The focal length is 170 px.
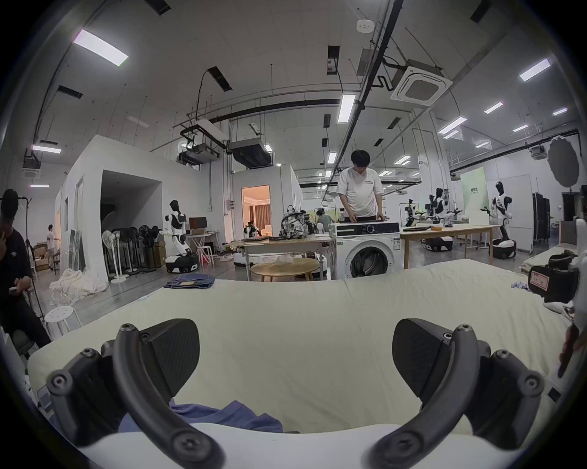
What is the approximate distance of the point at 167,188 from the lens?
4000 millimetres

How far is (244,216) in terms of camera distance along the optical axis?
21.543 feet

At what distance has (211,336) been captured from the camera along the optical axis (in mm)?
423

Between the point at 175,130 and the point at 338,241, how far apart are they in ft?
22.606

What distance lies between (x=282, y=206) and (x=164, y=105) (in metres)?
5.699

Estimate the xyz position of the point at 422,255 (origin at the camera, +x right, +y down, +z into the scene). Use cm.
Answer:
(302.4, 47.6, 337.8)

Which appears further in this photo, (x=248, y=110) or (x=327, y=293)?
(x=248, y=110)

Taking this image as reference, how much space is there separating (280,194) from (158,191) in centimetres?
411.0

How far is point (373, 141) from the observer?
26.136 feet

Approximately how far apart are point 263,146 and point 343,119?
2.714 metres

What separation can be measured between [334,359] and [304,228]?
1.349m

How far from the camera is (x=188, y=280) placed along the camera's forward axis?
83.0cm

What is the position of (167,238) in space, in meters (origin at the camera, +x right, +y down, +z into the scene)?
(-3.498, 0.093, 3.998)

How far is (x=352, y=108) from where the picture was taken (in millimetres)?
3119

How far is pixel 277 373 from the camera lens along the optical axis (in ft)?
0.993

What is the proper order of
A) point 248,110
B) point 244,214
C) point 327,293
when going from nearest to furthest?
1. point 327,293
2. point 248,110
3. point 244,214

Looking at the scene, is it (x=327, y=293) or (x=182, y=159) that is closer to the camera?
(x=327, y=293)

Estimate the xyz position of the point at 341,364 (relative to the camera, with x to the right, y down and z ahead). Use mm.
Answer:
(109, 295, 315)

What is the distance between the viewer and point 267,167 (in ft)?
20.573

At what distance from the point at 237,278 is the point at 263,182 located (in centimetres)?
441.1

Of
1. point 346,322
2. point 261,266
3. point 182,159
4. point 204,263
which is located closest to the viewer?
point 346,322

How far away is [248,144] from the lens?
15.658 feet

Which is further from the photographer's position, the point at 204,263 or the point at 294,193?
the point at 294,193
